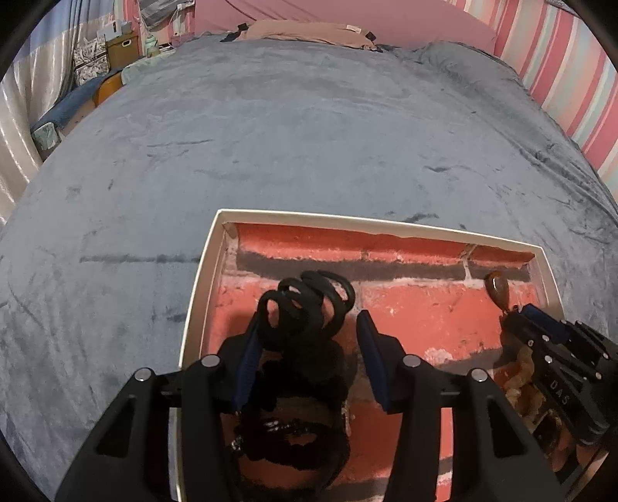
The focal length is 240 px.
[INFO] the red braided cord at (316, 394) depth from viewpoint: No red braided cord in this image
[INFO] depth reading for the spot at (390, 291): 164 millimeters
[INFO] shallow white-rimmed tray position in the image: (208, 247)
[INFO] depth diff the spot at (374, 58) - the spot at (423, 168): 402 millimeters
